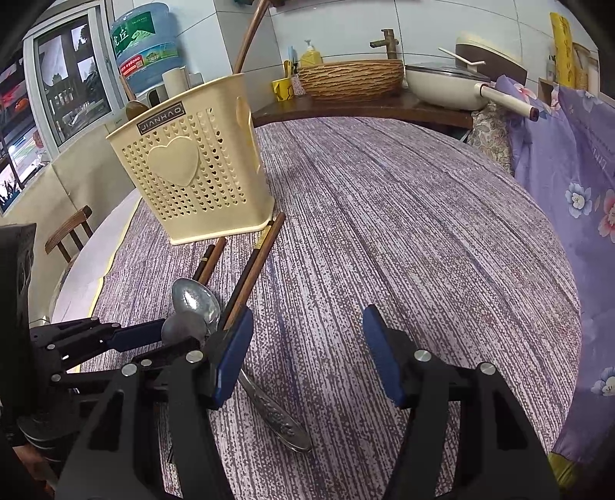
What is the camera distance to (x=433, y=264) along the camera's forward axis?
0.170m

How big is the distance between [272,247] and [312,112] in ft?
1.967

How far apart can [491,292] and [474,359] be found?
2.30 inches

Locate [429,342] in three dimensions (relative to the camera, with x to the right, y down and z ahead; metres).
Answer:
(0.079, 0.060, 0.129)

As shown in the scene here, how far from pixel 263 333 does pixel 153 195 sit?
18.0cm

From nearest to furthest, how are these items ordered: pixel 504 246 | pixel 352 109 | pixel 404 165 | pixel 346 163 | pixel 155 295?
pixel 504 246 → pixel 155 295 → pixel 404 165 → pixel 346 163 → pixel 352 109

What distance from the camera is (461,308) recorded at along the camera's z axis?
13.8 cm

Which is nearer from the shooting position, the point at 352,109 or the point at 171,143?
the point at 171,143

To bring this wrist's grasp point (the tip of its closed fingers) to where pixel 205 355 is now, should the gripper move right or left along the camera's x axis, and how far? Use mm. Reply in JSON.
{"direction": "left", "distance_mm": 38}

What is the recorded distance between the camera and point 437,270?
16.5 centimetres

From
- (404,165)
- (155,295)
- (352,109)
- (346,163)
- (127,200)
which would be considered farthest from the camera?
(352,109)

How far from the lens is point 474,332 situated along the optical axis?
12.4 cm

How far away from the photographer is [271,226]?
232 millimetres

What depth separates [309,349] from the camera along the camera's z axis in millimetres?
144

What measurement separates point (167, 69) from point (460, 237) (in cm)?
102.4

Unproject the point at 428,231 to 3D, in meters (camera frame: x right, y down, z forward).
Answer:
(0.112, -0.017, 0.197)

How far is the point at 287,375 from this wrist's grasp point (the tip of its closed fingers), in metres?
0.045

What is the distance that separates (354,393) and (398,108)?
67.7 centimetres

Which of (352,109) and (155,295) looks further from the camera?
(352,109)

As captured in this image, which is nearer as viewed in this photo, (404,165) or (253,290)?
(253,290)

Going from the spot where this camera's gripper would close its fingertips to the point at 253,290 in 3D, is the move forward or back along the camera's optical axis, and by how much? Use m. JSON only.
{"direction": "forward", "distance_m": 0.057}

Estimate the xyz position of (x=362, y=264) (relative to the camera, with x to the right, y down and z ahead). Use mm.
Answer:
(44, 12, 183)

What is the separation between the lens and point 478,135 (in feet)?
1.576

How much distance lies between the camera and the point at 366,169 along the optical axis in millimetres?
295

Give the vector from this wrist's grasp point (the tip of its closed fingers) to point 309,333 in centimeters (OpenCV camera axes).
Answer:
(0.1, 2.0, 2.3)

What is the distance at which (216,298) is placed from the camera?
0.611 ft

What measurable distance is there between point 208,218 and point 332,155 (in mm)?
214
